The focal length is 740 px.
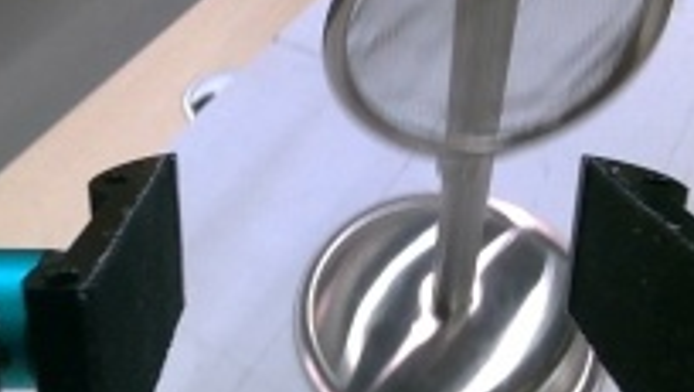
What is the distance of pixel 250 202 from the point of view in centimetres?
40.8

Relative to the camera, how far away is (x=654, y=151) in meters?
0.43

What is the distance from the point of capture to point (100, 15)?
4.862 ft

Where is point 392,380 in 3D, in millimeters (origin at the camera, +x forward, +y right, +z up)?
(335, 20, -82)

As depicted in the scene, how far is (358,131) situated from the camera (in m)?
0.44

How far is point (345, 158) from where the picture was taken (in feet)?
1.40

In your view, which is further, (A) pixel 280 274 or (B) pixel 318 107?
(B) pixel 318 107

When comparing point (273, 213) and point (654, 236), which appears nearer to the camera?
point (654, 236)

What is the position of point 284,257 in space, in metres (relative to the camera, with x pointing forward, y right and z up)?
(0.386, -0.033, -0.032)

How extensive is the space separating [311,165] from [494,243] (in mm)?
114

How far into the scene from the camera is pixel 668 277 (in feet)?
0.28

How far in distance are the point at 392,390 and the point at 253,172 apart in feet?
0.50

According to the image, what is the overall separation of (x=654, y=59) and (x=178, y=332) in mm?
336

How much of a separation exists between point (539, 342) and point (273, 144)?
18.6cm

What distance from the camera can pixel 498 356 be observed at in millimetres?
342

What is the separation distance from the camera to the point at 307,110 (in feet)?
1.48

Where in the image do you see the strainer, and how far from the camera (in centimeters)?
[501,11], 21.8 centimeters

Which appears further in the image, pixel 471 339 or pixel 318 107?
pixel 318 107
